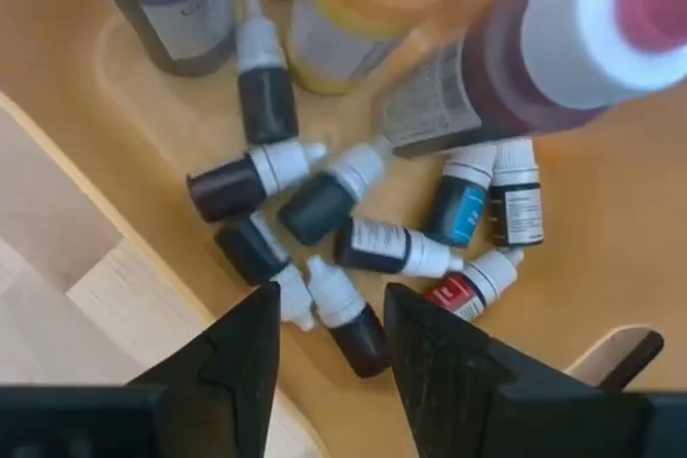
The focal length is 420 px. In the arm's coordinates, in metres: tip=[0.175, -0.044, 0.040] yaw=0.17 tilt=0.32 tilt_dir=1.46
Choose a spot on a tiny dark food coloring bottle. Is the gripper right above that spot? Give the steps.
Tiny dark food coloring bottle: at (378, 247)
Spot straight below the gripper: (320, 274)
Offset right in the image ≈ 0.020 m
Offset up in the image ≈ 0.010 m
Image right, in the arm's axes = (cos(yaw), sin(yaw)) = (cos(0.17), sin(0.17)) = (0.986, 0.169)
Image up, in the arm's axes = (-sin(yaw), cos(yaw)) = (-0.169, 0.986)
Move = offset right × image right + offset up × image up = 0.020 × (0.986, 0.169) + 0.010 × (-0.169, 0.986) = (0.018, 0.013) m
Goal = tip + move = (0.175, -0.044) + (0.018, 0.013) = (0.193, -0.031) m
Length of the move = √(0.018² + 0.013²) = 0.022 m
Lined up (within 0.02 m)? 0.022 ≥ 0.02, so no
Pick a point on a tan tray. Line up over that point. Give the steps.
Tan tray: at (135, 126)
Spot straight below the gripper: (320, 274)
Offset right in the image ≈ -0.067 m
Offset up in the image ≈ 0.054 m
Image right, in the arm's axes = (cos(yaw), sin(yaw)) = (cos(0.17), sin(0.17)) = (0.986, 0.169)
Image up, in the arm's axes = (-sin(yaw), cos(yaw)) = (-0.169, 0.986)
Move = offset right × image right + offset up × image up = -0.067 × (0.986, 0.169) + 0.054 × (-0.169, 0.986) = (-0.075, 0.042) m
Goal = tip + move = (0.175, -0.044) + (-0.075, 0.042) = (0.100, -0.002) m
Length of the move = √((-0.075)² + 0.042²) = 0.086 m
Lined up before moving (within 0.02 m)? 0.086 ≥ 0.02, so no
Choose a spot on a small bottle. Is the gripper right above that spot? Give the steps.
Small bottle: at (230, 190)
Spot straight below the gripper: (320, 274)
Offset right in the image ≈ -0.030 m
Offset up in the image ≈ 0.030 m
Image right, in the arm's axes = (cos(yaw), sin(yaw)) = (cos(0.17), sin(0.17)) = (0.986, 0.169)
Image up, in the arm's axes = (-sin(yaw), cos(yaw)) = (-0.169, 0.986)
Move = offset right × image right + offset up × image up = -0.030 × (0.986, 0.169) + 0.030 × (-0.169, 0.986) = (-0.035, 0.025) m
Goal = tip + move = (0.175, -0.044) + (-0.035, 0.025) = (0.140, -0.019) m
Length of the move = √((-0.035)² + 0.025²) = 0.043 m
Lined up (within 0.02 m)? 0.043 ≥ 0.02, so no
